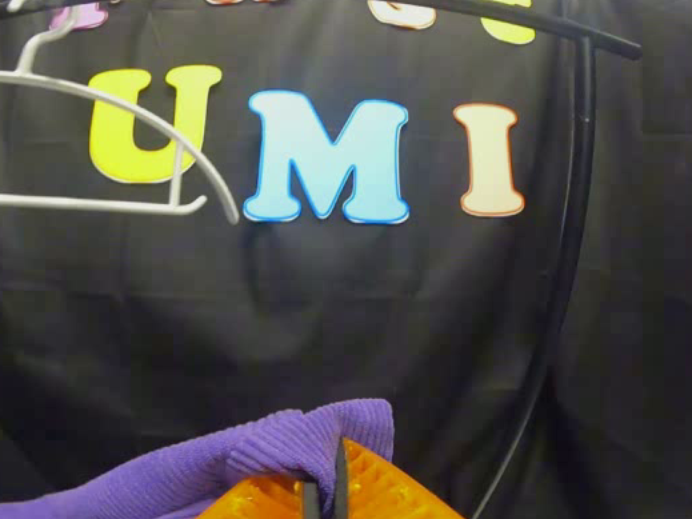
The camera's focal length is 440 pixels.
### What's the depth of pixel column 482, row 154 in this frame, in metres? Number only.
0.883

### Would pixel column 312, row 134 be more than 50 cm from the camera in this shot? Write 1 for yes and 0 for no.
1

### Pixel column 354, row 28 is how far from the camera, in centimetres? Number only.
85.5

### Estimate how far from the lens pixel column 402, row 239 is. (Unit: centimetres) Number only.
88.6

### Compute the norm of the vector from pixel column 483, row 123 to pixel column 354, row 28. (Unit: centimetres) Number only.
38.8

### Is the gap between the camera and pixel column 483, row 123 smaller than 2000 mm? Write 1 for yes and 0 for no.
1

